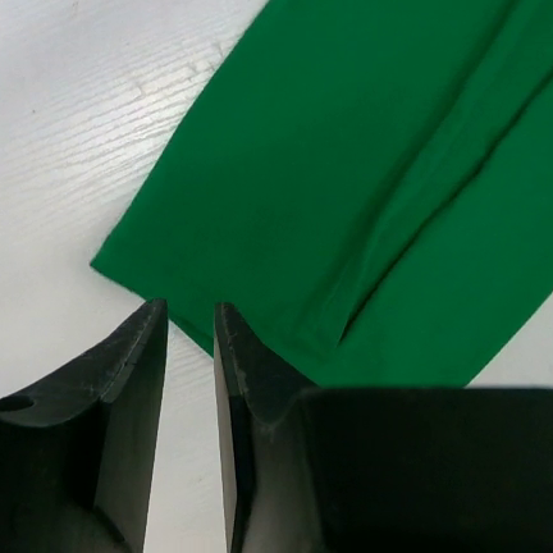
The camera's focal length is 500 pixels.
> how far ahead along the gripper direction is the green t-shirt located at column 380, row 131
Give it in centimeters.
13.7 centimeters
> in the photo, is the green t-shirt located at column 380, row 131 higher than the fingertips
yes
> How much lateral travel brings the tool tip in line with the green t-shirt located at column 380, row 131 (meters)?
0.096 meters right
